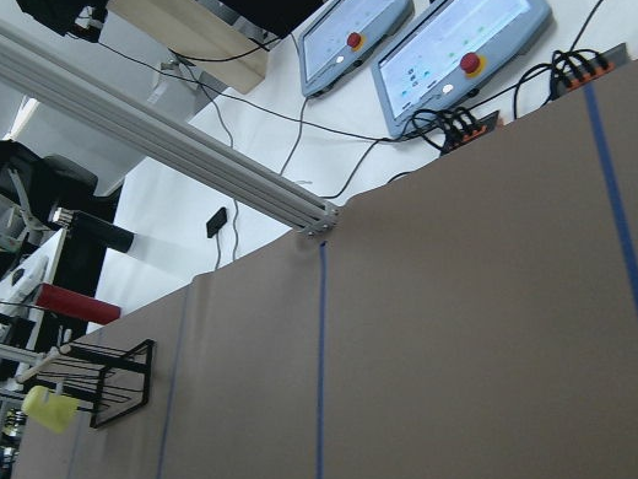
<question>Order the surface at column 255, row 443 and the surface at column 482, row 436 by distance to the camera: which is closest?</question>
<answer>the surface at column 482, row 436</answer>
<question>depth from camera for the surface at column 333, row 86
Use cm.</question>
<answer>around 118.2 centimeters</answer>
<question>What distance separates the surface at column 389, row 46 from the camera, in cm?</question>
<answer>around 103.5 centimeters</answer>
